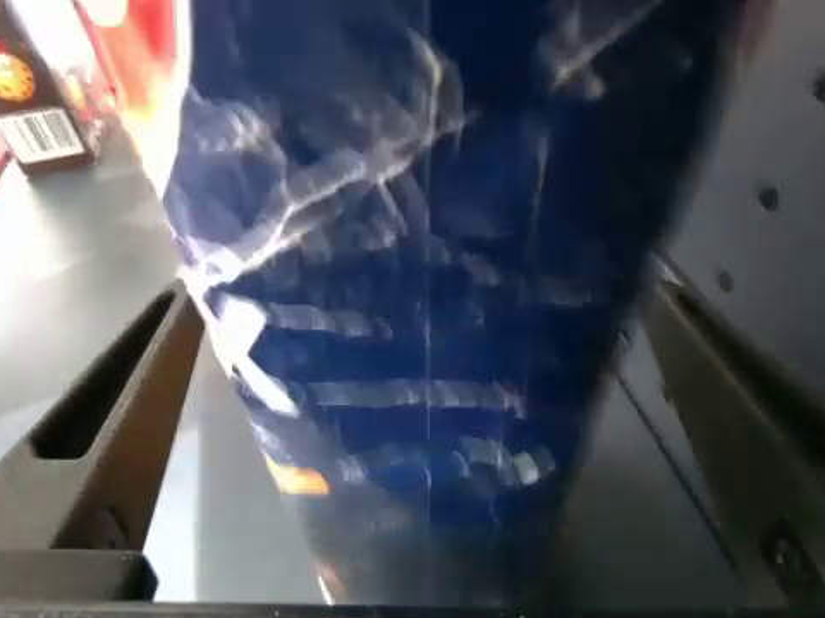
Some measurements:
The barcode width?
28 millimetres

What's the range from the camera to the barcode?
334 millimetres

